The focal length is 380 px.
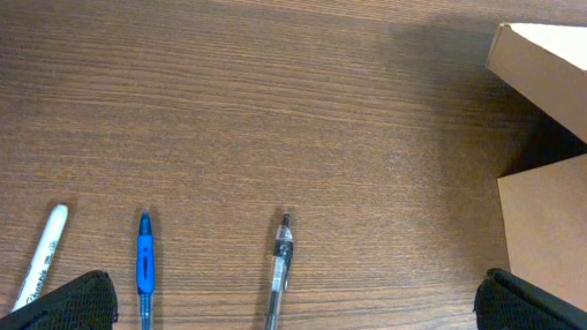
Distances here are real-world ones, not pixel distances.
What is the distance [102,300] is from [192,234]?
0.20m

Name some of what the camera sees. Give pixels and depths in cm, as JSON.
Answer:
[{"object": "dark pen", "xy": [277, 278], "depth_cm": 28.1}, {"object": "blue pen", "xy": [144, 267], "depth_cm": 26.7}, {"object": "white marker", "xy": [42, 255], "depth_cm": 26.1}]

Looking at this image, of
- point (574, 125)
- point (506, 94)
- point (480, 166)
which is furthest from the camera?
point (506, 94)

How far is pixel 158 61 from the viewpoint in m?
0.31

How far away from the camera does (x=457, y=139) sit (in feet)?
1.09

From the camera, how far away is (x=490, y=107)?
344 mm

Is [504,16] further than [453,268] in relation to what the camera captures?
Yes

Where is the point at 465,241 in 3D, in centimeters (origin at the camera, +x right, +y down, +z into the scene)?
(14.5, 6.5, 31.2)

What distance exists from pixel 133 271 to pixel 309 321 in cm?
13.5

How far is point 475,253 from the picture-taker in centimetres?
31.1

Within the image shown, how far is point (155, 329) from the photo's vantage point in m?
0.27

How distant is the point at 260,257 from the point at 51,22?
0.847 ft

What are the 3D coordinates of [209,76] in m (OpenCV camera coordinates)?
(-0.071, -0.074, 0.316)

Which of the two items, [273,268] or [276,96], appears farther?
[276,96]

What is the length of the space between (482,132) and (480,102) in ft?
0.10

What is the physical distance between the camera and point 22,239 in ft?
0.89

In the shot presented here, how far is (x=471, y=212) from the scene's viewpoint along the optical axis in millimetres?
318

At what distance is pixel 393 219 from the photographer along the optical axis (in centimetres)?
30.8
